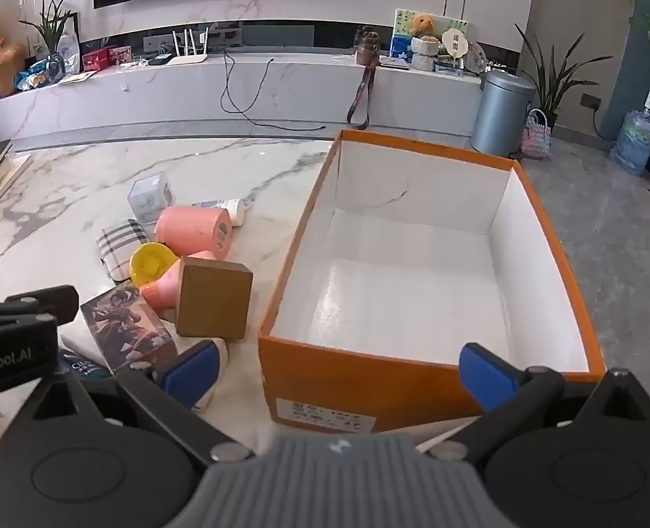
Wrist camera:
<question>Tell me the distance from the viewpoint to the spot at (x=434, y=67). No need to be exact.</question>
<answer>Approx. 65 inches</answer>
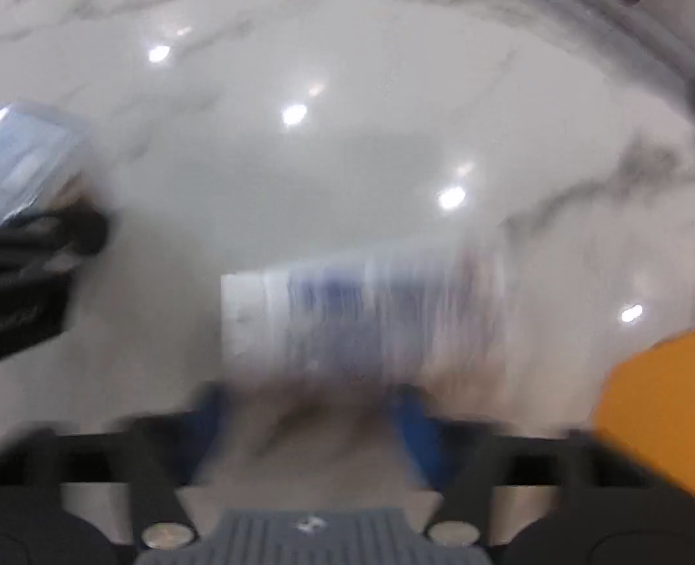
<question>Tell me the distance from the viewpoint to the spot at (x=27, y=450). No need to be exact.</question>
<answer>Approx. 3 inches</answer>
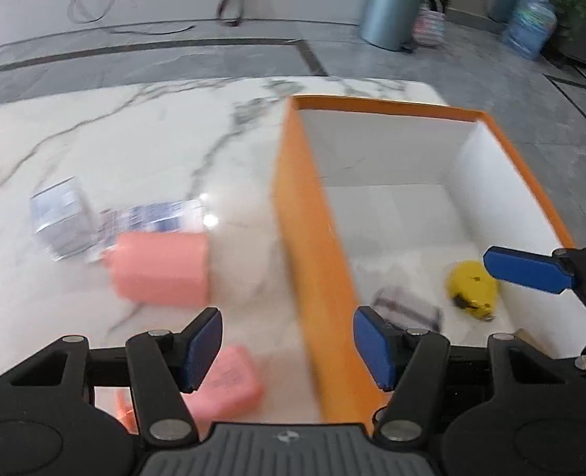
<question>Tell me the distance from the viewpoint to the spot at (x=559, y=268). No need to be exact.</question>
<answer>Approx. 6 inches</answer>
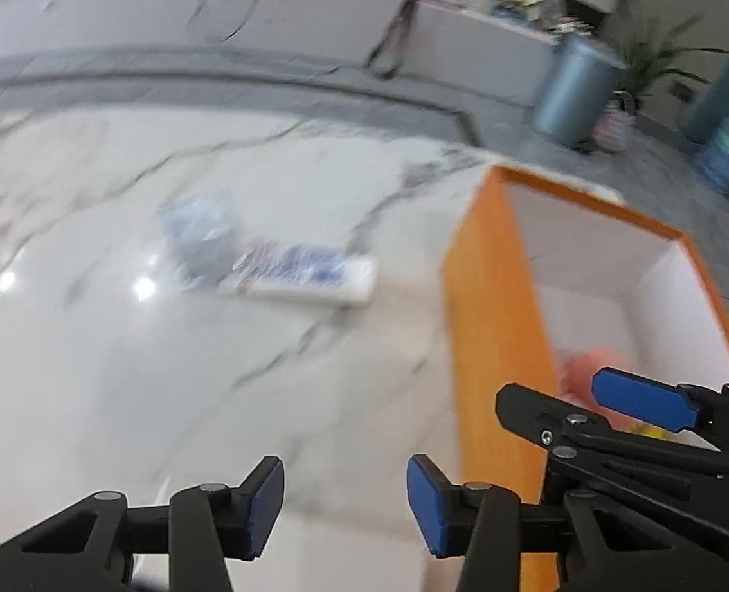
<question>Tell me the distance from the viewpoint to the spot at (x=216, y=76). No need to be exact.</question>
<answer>Approx. 54 inches</answer>
